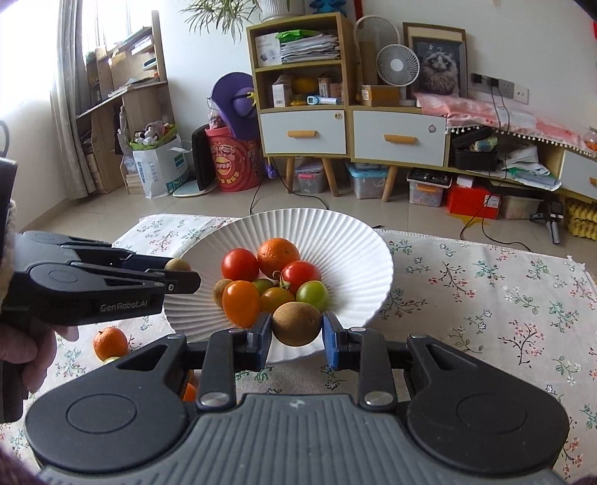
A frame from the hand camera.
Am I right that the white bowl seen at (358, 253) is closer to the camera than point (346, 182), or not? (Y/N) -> Y
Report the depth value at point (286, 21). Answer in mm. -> About 795 mm.
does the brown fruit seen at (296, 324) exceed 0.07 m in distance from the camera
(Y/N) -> Y
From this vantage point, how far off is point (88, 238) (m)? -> It's roughly 1.232 m from the lens.
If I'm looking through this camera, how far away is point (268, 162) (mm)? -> Depth: 1252 mm.
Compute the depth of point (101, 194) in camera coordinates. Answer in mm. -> It's about 1814 mm away.
